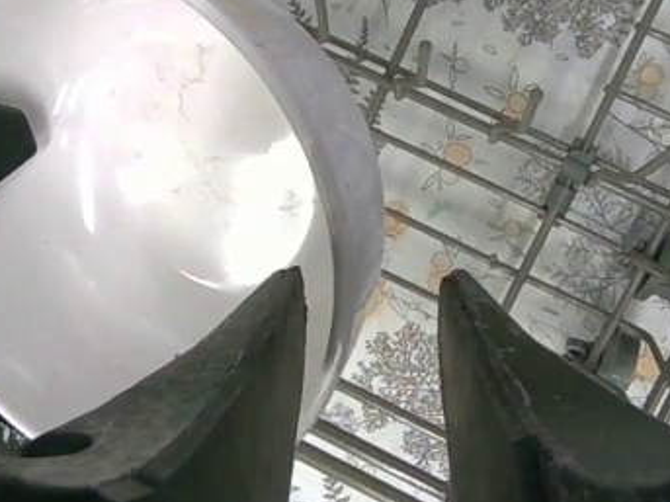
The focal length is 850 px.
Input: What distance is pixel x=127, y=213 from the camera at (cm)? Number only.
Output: 21.0
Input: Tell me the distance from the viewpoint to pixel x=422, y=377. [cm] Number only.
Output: 41.3
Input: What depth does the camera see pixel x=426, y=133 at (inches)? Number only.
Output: 15.6
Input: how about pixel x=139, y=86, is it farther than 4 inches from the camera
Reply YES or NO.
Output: YES
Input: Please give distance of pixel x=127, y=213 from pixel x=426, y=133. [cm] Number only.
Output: 21.3
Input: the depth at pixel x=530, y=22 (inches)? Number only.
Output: 14.9
